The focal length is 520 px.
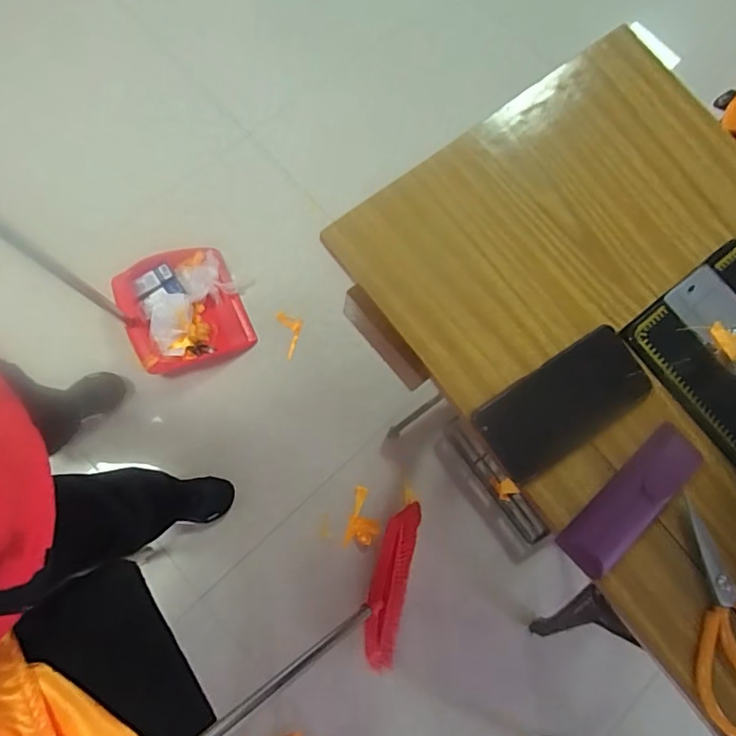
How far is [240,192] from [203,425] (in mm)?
623

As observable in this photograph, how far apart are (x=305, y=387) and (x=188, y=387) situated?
265 mm

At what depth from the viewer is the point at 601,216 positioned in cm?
52.2

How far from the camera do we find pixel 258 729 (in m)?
1.02

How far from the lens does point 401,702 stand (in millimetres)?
1089

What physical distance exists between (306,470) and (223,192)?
0.77m

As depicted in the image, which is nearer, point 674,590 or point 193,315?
point 674,590

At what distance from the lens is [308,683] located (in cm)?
106.7

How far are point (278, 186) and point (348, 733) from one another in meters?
1.26

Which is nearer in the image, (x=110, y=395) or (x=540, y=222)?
(x=540, y=222)

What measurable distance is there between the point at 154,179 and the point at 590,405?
129.8 centimetres

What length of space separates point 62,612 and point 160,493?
35.6 cm

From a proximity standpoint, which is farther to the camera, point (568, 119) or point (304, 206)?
point (304, 206)

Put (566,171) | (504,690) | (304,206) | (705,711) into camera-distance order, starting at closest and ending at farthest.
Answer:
1. (705,711)
2. (566,171)
3. (504,690)
4. (304,206)

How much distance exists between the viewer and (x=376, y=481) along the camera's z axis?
3.803 ft

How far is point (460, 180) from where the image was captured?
20.13 inches

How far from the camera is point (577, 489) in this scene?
458mm

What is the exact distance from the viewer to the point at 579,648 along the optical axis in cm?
108.8

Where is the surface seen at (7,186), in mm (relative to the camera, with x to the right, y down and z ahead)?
(-999, -503, 1438)

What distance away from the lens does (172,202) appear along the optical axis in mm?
1400

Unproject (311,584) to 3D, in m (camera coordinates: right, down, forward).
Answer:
(-0.118, 0.454, 1.090)

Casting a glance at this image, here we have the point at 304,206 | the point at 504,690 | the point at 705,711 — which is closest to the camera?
the point at 705,711

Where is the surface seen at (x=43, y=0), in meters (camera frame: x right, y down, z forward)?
(-0.986, -1.116, 1.575)
